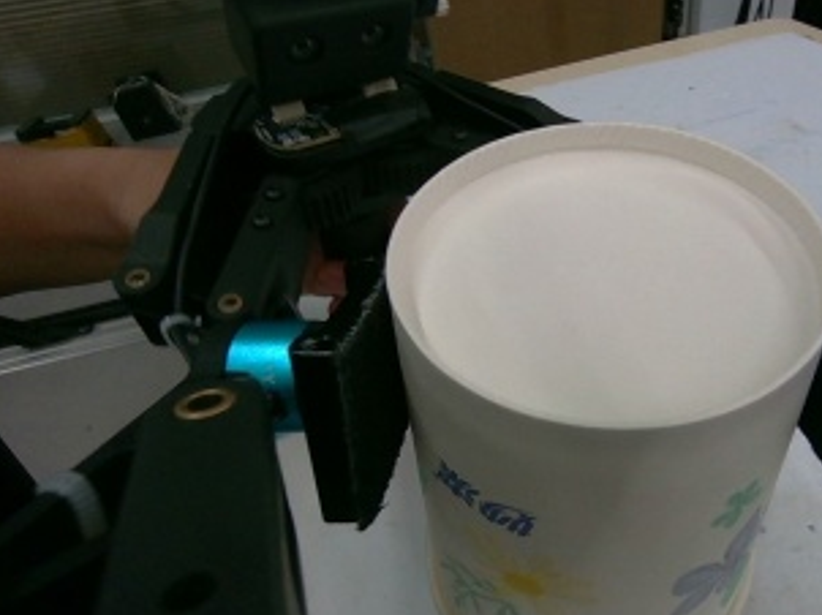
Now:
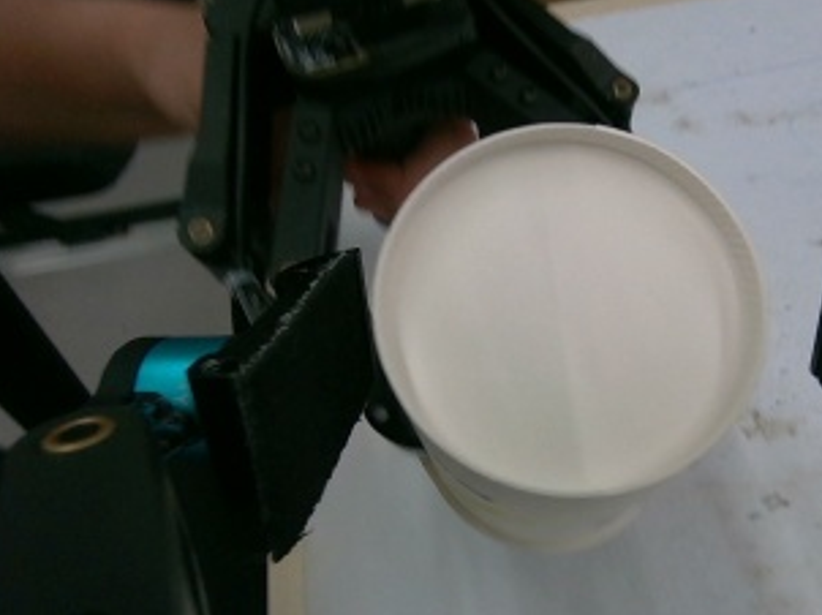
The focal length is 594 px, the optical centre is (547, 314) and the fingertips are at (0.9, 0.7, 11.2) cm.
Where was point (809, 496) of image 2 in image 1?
[784, 520]
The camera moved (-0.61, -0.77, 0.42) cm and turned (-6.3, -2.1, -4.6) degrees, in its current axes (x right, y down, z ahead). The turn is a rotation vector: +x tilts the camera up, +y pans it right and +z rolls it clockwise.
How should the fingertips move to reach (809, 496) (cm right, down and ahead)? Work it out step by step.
In image 1: (784, 520)
Lens distortion: small
With the camera's turn undone = (784, 520) rotated by (6.3, 2.1, 4.6) degrees = (787, 470)
Shift in y = 470 − 496 = -26 px
Pixels from centre = 470 − 314 = 156 px
Depth = (focal length × move down − pixels from centre × move ahead) ÷ shift = (594 × (-0.77) − 156 × 0.42) ÷ (-26) = (-457.38 − 65.52) ÷ (-26) = -522.9 ÷ (-26) = 20.1 cm
Right of the camera = (x − centre x) × depth ÷ focal length = (809 − 547) × 20.1 ÷ 594 = 8.9 cm
Down from the camera = (y − centre y) × depth ÷ focal length = (496 − 314) × 20.1 ÷ 594 = 6.2 cm
From the fingertips = (right, down, depth) − fingertips = (8.9, 6.2, 20.1) − (0.9, 0.7, 11.2) = (8.0, 5.5, 8.9) cm
If I closed now, would that point be between the fingertips? no
